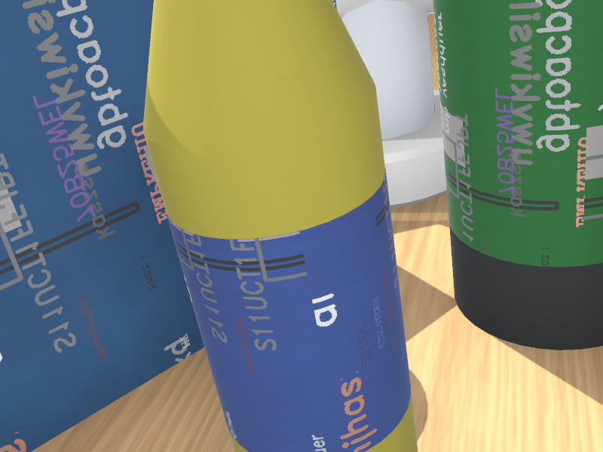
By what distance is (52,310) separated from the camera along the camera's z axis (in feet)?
0.878

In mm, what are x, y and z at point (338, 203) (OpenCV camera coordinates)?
(9, -5, 163)

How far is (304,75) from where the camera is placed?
15.2 cm

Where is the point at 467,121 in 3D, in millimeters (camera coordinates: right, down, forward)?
(62, -39, 257)

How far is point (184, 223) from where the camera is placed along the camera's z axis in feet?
0.559

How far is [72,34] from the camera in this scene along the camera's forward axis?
0.801 feet

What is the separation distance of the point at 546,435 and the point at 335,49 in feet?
0.534

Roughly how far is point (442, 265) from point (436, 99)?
0.158 metres

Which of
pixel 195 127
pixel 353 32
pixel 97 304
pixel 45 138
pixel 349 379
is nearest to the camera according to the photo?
pixel 195 127

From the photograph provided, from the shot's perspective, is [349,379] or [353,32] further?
[353,32]

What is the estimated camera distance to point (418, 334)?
12.00 inches

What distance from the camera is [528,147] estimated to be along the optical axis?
9.60 inches

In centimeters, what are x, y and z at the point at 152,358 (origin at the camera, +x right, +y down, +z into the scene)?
(-6.5, 5.8, 30.4)

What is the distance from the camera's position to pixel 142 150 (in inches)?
10.76

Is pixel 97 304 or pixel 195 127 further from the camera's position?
pixel 97 304

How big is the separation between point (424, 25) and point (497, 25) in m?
0.184

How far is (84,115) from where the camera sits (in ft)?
0.836

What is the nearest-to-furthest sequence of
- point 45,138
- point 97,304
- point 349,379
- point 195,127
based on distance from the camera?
point 195,127 → point 349,379 → point 45,138 → point 97,304

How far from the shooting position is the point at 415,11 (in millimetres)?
396

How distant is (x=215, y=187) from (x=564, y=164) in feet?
0.461

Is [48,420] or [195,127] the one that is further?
[48,420]

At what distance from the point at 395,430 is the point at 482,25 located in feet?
0.445

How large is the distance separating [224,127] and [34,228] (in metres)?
0.133
